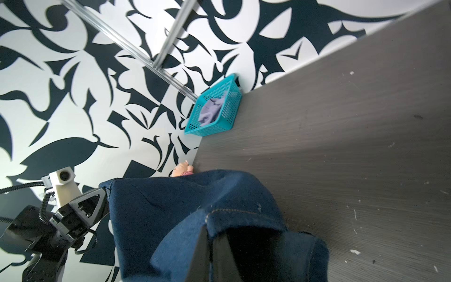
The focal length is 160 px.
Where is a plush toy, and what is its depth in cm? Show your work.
Position in the image: (184, 169)
Endpoints: (173, 169), (193, 166)
Apparent size = sqrt((193 - 173)^2 + (169 - 166)^2) = 20 px
Physical size: about 10.8 cm
Depth = focal length * physical size / apparent size = 160 * 10.8 / 20 = 86.4 cm
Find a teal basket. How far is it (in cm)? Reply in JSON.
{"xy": [226, 113], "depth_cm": 69.3}
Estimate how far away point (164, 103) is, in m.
0.915
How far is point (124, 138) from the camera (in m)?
0.779
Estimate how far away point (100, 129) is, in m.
0.726
